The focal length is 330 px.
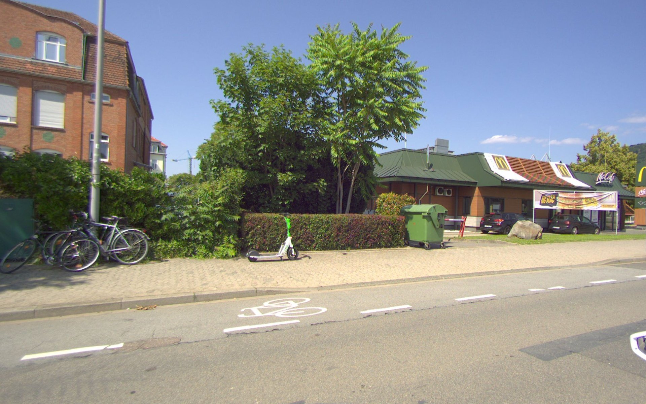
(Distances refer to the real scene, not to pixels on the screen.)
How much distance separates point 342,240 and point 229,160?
4665mm

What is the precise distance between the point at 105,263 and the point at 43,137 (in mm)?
22667

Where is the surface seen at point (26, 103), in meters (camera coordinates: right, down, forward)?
(-20.29, -6.60, 22.49)

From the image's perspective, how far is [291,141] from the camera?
1030 cm

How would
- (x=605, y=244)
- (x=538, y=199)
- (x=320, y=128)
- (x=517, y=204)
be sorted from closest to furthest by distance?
(x=320, y=128) < (x=605, y=244) < (x=538, y=199) < (x=517, y=204)

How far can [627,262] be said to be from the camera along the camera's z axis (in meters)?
9.99

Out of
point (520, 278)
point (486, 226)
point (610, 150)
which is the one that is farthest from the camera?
point (610, 150)

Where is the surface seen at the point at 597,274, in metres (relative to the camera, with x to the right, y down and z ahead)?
(6.46, 1.60, 7.87)

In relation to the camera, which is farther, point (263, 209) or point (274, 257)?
point (263, 209)

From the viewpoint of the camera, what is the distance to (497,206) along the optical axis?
23.8 metres

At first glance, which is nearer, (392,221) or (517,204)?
(392,221)

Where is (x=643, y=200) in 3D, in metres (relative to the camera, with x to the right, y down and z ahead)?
(22.01, -0.24, 22.92)

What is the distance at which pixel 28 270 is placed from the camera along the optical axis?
6186mm

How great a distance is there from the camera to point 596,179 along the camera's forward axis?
31.2 meters

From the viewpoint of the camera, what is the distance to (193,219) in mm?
8045

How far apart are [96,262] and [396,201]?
1647cm

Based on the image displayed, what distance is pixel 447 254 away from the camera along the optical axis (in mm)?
9853

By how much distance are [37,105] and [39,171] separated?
2199cm

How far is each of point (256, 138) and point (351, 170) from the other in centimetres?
379

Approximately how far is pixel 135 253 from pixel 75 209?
55.6 inches

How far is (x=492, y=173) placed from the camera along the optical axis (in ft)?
71.7

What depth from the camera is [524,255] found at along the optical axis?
1043cm
